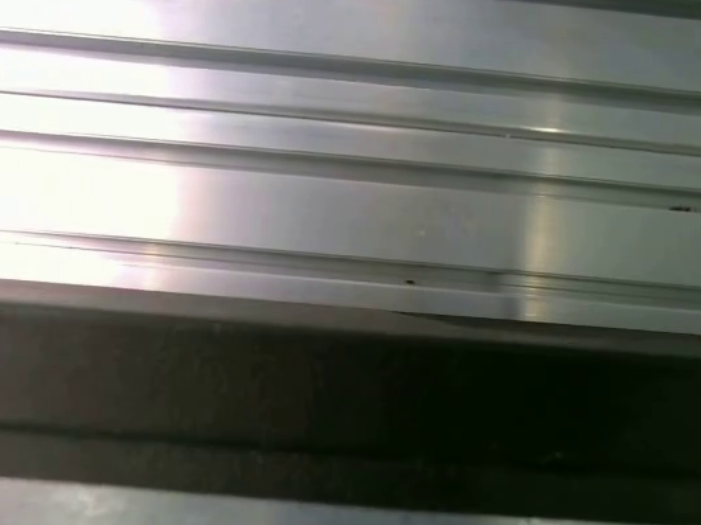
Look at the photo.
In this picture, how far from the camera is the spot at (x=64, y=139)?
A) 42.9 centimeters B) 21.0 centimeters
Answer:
B)
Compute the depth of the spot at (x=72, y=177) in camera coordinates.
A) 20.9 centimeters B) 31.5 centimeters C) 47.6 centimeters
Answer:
A)
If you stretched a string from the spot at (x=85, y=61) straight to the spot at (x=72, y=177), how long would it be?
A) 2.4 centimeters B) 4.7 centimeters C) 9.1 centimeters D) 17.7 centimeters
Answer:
B)
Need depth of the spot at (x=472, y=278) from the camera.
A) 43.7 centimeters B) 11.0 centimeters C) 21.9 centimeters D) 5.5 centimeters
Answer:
C)
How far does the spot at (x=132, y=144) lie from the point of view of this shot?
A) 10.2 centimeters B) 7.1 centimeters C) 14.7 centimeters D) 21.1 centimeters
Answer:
D)
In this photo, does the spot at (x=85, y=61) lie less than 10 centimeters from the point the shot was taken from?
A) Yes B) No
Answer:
B)
